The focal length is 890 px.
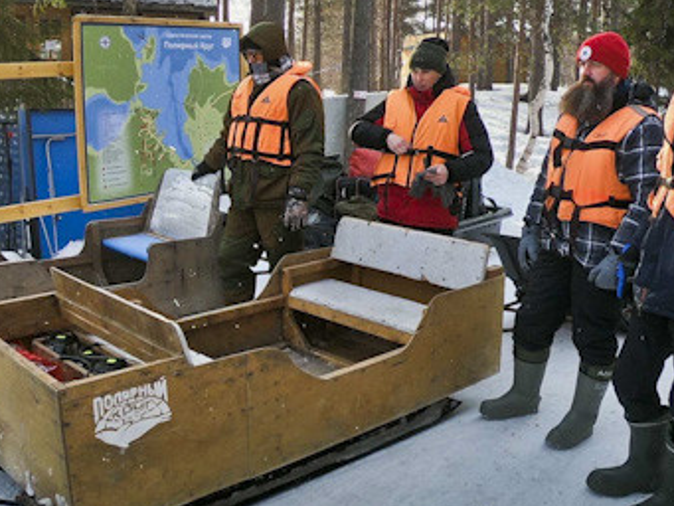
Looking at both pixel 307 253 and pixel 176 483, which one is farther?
pixel 307 253

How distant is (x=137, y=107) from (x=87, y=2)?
381 inches

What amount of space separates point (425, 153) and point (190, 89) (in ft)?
10.7

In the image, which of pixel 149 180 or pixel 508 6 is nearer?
pixel 149 180

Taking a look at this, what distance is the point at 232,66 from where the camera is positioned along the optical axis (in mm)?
8343

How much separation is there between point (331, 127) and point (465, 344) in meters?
5.33

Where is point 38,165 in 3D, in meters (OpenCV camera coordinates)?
(-3.11, -0.92, 8.89)

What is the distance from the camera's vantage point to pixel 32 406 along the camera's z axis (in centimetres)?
317

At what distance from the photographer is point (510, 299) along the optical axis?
742 cm

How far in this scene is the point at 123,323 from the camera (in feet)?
13.0

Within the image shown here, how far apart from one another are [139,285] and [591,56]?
113 inches

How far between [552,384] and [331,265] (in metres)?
1.45

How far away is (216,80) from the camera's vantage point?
8.18 meters

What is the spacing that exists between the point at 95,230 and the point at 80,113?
1.08 meters

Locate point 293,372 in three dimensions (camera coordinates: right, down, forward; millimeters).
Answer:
(-194, 507, 3751)

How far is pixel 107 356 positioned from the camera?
3896mm

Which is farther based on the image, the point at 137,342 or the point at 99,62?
the point at 99,62

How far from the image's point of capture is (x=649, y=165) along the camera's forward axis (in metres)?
4.10

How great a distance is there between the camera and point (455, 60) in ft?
69.2

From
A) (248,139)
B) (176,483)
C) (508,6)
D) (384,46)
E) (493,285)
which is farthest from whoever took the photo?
(384,46)

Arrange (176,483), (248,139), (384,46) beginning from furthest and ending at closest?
(384,46), (248,139), (176,483)

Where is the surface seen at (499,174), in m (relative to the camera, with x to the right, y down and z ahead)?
(2.56, -1.26, 14.98)

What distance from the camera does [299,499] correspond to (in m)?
3.76
